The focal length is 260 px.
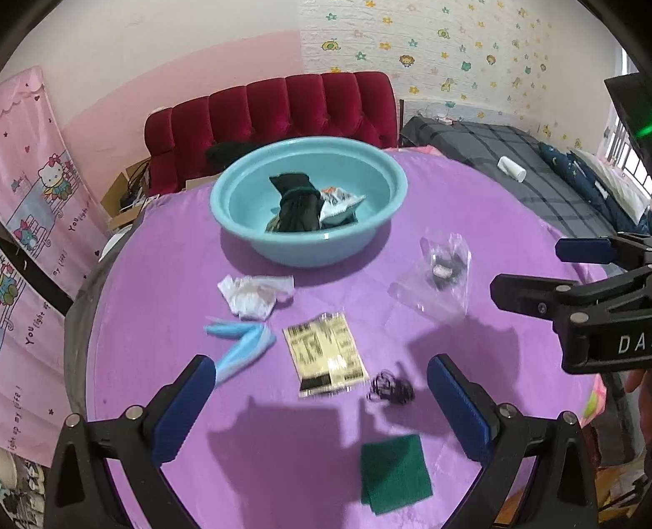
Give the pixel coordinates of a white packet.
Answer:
(338, 204)

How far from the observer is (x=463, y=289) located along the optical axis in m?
0.31

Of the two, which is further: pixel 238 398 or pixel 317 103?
pixel 317 103

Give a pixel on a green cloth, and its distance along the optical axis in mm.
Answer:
[396, 474], 171 mm

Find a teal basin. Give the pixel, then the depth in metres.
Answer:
(240, 227), 0.267 metres

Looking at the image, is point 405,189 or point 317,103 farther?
point 317,103

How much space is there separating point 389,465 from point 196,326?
0.907ft

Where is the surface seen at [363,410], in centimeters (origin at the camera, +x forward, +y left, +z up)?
(22.7, -3.9, -14.7)

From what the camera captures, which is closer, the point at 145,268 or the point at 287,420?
the point at 287,420

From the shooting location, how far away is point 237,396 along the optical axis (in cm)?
23.8

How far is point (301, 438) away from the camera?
211mm

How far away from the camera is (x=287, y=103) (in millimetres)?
1011

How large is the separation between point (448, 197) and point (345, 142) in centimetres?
21.7

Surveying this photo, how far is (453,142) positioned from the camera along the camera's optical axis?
106.2 cm

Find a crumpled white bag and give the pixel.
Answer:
(253, 295)

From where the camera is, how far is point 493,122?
4.432ft

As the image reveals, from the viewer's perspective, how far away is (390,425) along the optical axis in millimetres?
214

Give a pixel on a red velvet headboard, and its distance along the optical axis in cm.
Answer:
(282, 108), 101.1 cm

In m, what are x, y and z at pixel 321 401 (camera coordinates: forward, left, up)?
(0.236, 0.004, -0.140)

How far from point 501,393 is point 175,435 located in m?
0.31

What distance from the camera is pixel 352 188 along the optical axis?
433 mm

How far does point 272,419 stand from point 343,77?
1343mm

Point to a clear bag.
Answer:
[440, 274]
